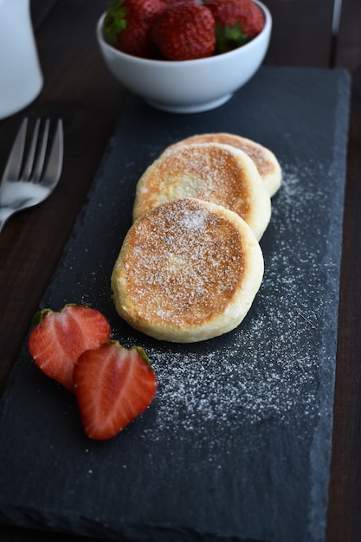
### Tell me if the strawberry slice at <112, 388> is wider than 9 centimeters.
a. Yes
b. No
b

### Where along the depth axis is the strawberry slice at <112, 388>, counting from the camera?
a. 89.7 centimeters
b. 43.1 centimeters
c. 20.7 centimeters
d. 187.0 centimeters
b

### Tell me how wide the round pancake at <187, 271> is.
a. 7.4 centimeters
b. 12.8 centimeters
a

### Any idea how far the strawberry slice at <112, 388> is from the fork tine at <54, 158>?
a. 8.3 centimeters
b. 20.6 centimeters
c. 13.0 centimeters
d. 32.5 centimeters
b

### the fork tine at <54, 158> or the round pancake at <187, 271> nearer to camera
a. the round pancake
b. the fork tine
a

